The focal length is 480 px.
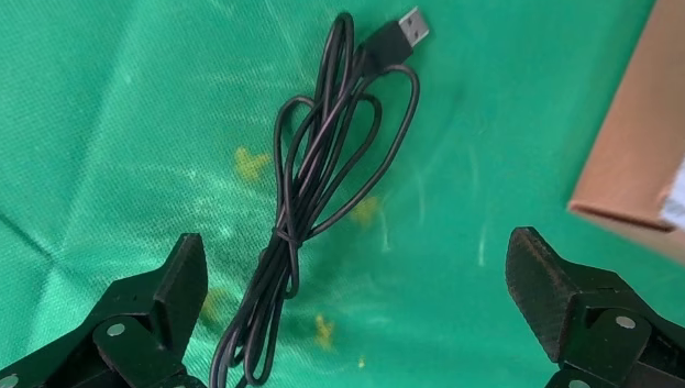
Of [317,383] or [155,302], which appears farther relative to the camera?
[317,383]

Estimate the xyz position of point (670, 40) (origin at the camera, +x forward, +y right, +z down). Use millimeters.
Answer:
(232, 153, -72)

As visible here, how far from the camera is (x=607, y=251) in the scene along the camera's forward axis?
25.9 centimetres

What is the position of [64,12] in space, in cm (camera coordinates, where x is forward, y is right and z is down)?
(15.3, -9.0, -5.8)

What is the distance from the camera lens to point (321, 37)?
7.26 inches

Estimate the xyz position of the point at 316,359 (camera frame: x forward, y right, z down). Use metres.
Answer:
(0.206, -0.012, 0.073)

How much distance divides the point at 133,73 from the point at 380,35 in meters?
0.090

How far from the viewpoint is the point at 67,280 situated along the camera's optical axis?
0.167m

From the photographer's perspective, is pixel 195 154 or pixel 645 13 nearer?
pixel 195 154

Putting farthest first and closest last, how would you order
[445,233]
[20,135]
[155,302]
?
[445,233] > [20,135] > [155,302]

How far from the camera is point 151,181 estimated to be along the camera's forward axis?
6.69 inches

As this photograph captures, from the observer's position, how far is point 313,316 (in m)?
0.201

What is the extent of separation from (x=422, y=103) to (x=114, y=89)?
0.388 feet

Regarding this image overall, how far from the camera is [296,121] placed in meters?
0.184

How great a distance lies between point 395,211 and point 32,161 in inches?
5.41

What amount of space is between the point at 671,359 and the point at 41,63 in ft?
0.621

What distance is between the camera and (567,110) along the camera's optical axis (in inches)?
9.17

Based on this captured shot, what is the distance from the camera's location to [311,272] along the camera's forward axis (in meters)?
0.197

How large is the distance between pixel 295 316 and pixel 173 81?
10.3cm

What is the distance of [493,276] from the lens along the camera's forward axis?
0.763 ft

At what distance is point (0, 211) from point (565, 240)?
9.69 inches

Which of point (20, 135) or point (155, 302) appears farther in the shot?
point (20, 135)

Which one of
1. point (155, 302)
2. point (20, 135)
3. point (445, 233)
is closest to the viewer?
point (155, 302)
